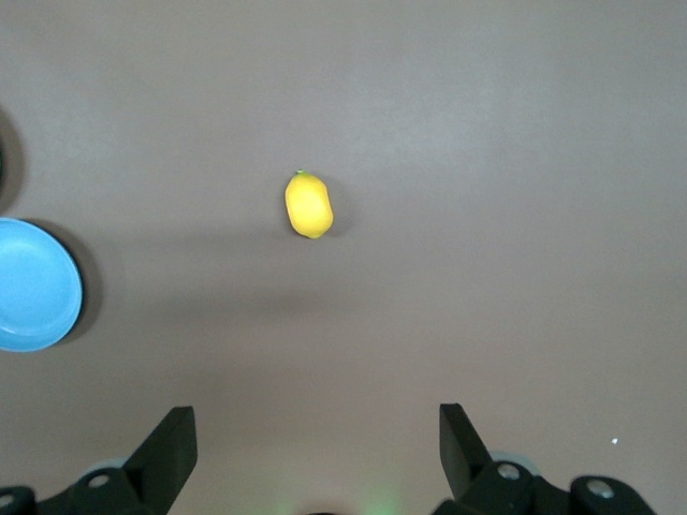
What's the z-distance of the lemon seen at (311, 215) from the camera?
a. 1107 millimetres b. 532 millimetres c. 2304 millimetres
b

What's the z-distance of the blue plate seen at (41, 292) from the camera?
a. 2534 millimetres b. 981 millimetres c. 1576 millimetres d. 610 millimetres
d

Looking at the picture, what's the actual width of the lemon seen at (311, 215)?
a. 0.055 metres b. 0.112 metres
a

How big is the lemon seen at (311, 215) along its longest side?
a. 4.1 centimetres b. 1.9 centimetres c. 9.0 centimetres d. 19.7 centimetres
c

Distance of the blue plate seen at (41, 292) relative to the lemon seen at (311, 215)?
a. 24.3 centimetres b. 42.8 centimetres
b

